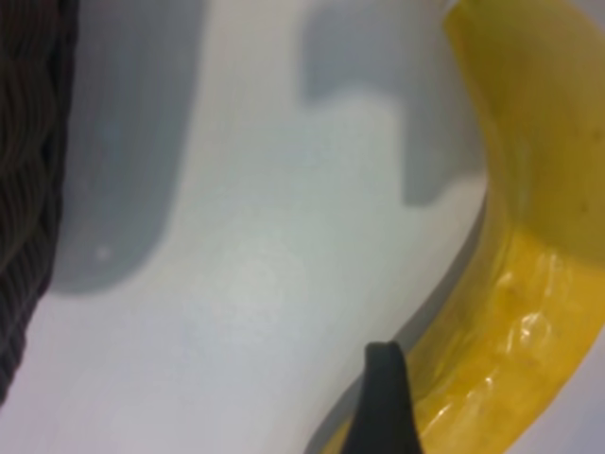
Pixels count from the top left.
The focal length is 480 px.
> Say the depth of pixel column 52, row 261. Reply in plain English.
Pixel column 52, row 261 lies at roughly 0.159 metres from the camera.
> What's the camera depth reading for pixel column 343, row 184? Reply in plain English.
In camera coordinates, pixel column 343, row 184 has a depth of 0.151 metres.
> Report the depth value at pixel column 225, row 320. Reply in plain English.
Pixel column 225, row 320 is at a depth of 0.162 metres.
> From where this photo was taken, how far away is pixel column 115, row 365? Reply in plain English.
The distance between the camera and pixel column 115, row 365 comes out to 0.168 metres.
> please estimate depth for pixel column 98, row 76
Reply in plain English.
Looking through the camera, pixel column 98, row 76 is about 0.147 metres away.
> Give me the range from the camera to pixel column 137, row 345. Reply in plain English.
The camera is separated from pixel column 137, row 345 by 0.166 metres.
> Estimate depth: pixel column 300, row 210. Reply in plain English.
In this image, the depth of pixel column 300, row 210 is roughly 0.153 metres.
